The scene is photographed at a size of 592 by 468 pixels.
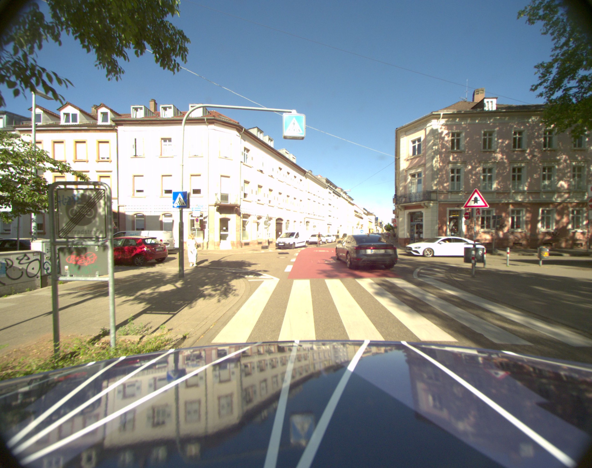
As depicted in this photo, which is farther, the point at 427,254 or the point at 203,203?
the point at 203,203

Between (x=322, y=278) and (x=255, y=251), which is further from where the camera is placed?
(x=255, y=251)

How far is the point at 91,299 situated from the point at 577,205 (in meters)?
32.7

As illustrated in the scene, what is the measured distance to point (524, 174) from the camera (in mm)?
18488

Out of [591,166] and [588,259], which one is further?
[591,166]

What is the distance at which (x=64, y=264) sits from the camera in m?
6.15

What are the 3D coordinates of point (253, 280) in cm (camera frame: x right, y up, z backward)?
(-163, -162, -772)

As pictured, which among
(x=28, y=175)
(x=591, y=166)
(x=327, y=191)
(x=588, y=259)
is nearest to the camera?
(x=28, y=175)

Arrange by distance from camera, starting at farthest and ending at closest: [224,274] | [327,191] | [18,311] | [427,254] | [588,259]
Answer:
[327,191] → [588,259] → [427,254] → [224,274] → [18,311]

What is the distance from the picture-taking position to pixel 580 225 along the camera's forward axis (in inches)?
726

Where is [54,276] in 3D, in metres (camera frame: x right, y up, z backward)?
(-6.93, -1.14, -5.94)

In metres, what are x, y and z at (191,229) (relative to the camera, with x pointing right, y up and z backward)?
(-10.26, 0.66, -20.13)

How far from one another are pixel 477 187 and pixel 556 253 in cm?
818

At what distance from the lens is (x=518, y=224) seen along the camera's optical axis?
1904 cm

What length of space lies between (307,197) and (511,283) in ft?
103

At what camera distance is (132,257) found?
10.3m

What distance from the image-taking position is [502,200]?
18.5 m

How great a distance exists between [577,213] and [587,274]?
16.2 meters

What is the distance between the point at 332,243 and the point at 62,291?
31945mm

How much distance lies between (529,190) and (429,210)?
28.5 feet

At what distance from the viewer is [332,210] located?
50722 mm

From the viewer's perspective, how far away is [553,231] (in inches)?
725

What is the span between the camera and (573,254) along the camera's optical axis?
17.0m
